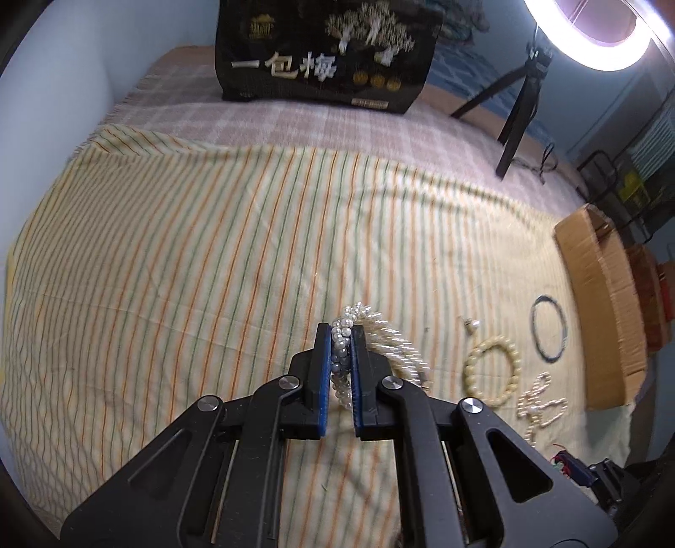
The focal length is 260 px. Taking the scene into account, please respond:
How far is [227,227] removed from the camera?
0.168 meters

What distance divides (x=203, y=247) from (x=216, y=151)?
0.304 ft

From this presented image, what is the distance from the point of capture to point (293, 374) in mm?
85

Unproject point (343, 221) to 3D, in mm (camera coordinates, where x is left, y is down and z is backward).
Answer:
(-4, -33, -191)

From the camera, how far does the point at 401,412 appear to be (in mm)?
65

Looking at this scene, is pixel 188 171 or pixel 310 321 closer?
pixel 310 321

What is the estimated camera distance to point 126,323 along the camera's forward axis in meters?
0.124

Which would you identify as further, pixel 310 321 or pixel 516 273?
pixel 516 273

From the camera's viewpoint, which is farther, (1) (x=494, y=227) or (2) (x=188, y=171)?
(1) (x=494, y=227)

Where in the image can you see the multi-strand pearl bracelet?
[379, 342]

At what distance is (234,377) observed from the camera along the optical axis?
13.2 centimetres

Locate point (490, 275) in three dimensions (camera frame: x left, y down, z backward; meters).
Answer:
(-0.137, 0.008, -0.205)

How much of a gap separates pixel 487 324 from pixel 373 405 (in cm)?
15.9

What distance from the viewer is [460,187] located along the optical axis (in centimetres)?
24.1

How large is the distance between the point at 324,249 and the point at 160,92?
319mm

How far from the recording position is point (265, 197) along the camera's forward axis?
7.30 inches

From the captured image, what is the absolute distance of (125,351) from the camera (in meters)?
0.117

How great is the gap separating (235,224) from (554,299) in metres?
0.327
